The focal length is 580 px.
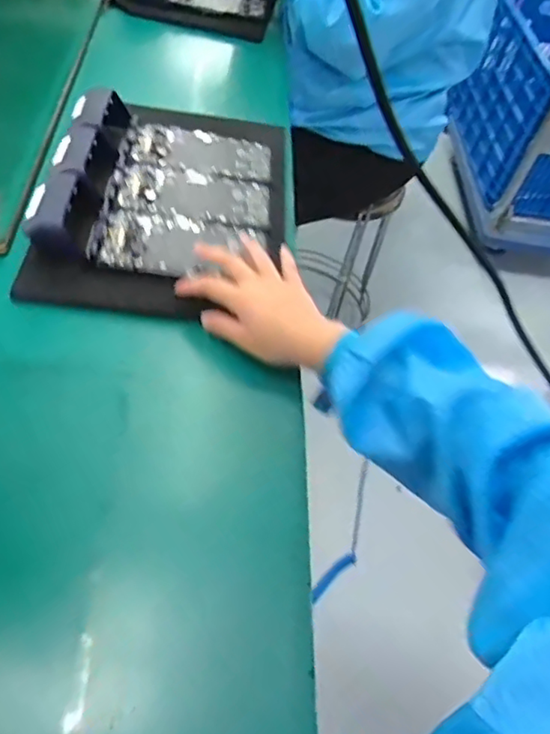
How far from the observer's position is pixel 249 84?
969 millimetres

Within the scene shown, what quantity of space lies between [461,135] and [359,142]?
1320 mm

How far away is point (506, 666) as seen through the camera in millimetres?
227

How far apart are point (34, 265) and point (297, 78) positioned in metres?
0.698

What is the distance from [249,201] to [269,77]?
465mm

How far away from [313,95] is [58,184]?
0.651 metres

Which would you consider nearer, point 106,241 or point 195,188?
point 106,241

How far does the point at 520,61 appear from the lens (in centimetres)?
183.1

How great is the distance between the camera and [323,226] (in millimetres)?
1661

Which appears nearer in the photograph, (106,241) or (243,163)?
(106,241)

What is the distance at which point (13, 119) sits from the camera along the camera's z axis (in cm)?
98.7

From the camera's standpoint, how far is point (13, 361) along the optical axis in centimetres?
46.6

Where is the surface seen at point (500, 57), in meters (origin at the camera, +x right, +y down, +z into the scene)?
(0.724, -1.004, 1.904)

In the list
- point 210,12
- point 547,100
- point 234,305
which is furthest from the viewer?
point 547,100

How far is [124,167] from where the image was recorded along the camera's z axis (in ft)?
1.989

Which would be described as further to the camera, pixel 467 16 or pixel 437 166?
pixel 437 166

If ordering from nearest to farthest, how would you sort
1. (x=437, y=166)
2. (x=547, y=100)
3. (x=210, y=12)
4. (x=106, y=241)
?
(x=106, y=241) < (x=210, y=12) < (x=547, y=100) < (x=437, y=166)

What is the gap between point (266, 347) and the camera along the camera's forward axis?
48.5 cm

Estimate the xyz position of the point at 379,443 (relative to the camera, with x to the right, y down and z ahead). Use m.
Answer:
(0.076, 0.056, 0.436)

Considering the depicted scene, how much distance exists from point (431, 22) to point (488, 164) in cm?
113.0

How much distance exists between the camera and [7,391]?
0.453 m

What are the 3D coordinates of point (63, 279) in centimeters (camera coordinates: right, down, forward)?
(-18.9, -7.9, 50.6)

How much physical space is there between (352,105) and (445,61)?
0.166 metres
